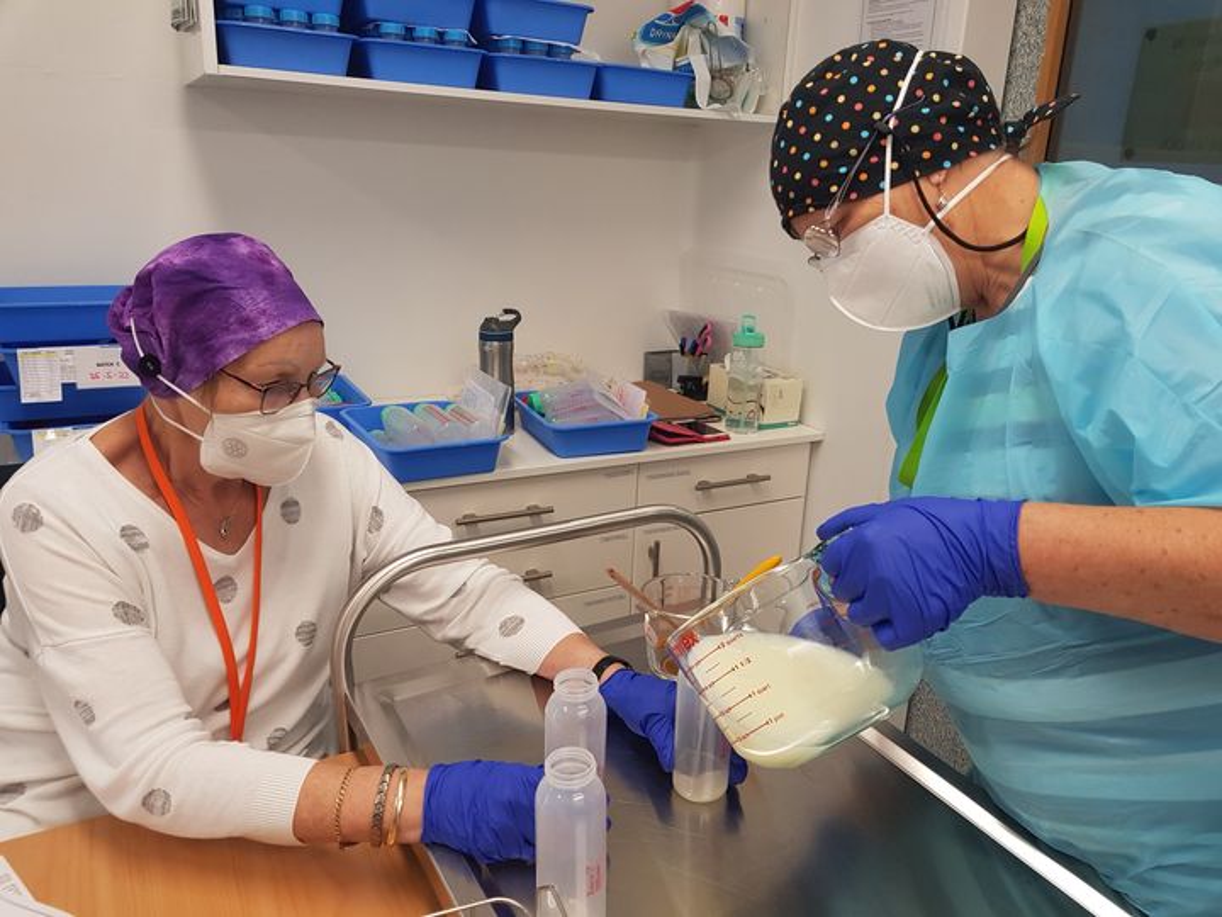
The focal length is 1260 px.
[request] the white n95 mask located at column 896, row 269, width
Use cm.
[reply] Roughly 11.0 cm
[request] Compute the norm of the vector from the white n95 mask located at column 896, row 269 to the plastic measuring jug located at column 790, row 668. Use cm.
[reply] Roughly 37.7 cm
[request] open gripper how much for the small plastic bottle located at column 698, row 749 in cm?
[reply] Roughly 4.6 cm
[request] Which has more distance from the camera: the blue nitrile glove located at column 922, row 562 or the orange lanyard?
[reply] The orange lanyard
[request] is the blue nitrile glove located at column 922, row 562 thinner than 8 cm across
Write 1 for yes and 0 for no.
[reply] 0
